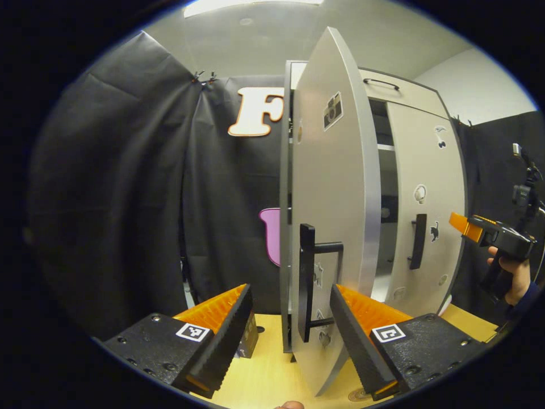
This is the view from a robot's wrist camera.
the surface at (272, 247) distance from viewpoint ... 27.8 in
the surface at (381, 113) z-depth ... 16.1 in
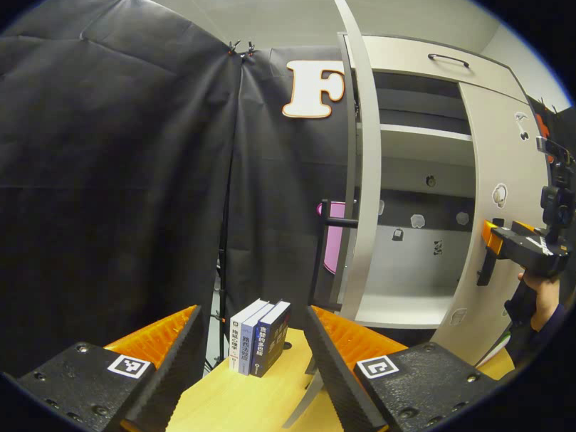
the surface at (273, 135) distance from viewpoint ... 30.0 in
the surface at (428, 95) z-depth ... 17.6 in
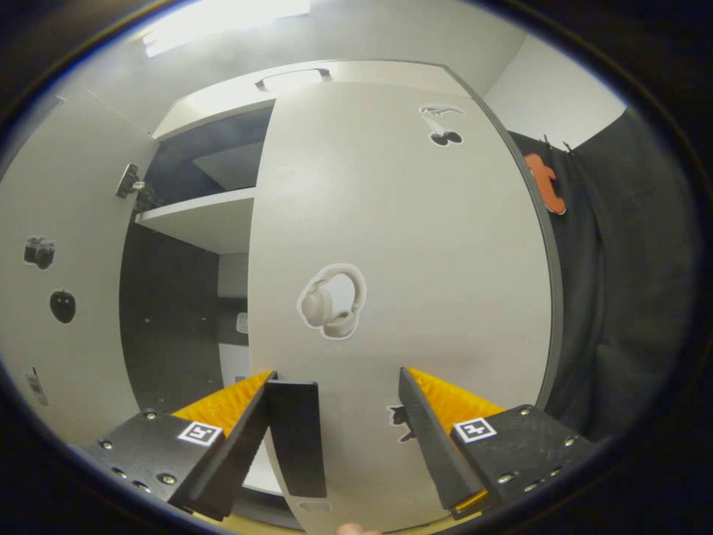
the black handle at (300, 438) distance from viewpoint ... 4.4 in
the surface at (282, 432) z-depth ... 4.4 in
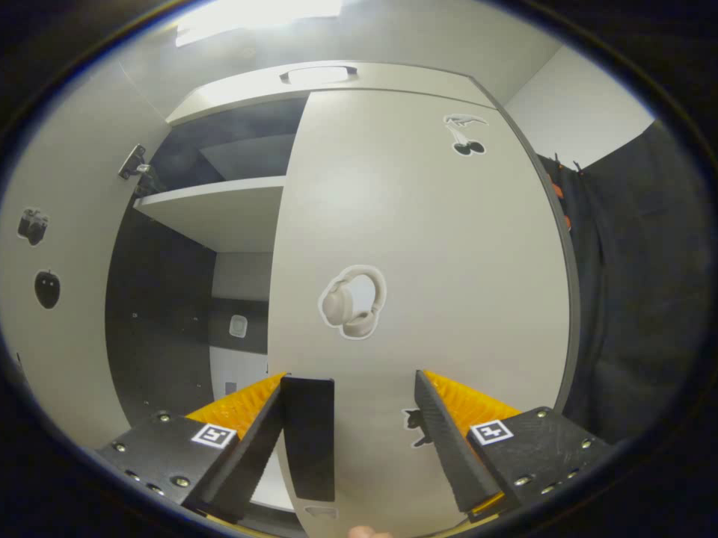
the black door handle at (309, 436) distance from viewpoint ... 4.5 in
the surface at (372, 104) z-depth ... 8.1 in
